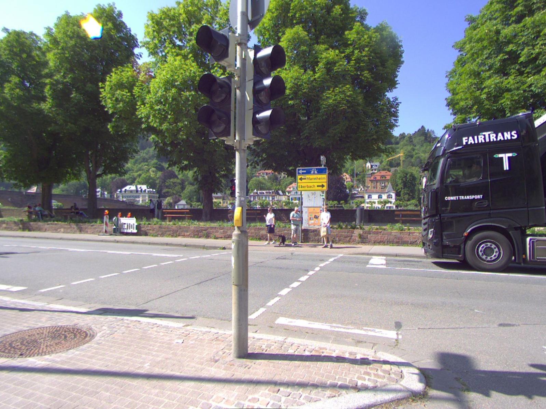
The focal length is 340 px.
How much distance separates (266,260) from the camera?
975 cm

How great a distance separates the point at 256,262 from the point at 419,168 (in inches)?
252

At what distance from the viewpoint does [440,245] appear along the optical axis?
9.33m

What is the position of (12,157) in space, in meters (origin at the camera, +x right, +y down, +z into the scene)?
(-21.36, -3.66, 26.70)

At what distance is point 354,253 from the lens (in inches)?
489

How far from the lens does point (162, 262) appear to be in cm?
899

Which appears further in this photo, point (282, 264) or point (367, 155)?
point (367, 155)

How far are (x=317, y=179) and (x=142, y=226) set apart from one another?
35.4ft

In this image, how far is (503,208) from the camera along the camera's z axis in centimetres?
889

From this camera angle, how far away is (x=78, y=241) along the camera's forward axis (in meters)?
15.2

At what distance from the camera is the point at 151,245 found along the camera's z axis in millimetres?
13983

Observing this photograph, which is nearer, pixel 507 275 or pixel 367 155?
pixel 507 275

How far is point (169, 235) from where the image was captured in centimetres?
1817

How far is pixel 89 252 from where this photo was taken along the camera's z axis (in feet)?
36.1

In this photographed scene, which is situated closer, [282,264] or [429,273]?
[429,273]

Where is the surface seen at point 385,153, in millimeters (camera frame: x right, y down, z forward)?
(6345, -2806, 19392)

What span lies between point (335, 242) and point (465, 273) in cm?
768

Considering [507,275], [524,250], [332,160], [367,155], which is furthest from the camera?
[332,160]

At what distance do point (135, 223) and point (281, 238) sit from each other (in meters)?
9.84

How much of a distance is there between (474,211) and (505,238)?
3.08 ft

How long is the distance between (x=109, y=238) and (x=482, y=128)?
53.1 ft

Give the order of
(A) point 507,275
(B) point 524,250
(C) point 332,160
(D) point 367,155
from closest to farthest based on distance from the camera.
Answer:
1. (A) point 507,275
2. (B) point 524,250
3. (D) point 367,155
4. (C) point 332,160

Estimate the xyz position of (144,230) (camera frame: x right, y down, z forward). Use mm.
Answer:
(-7669, 1480, 19684)
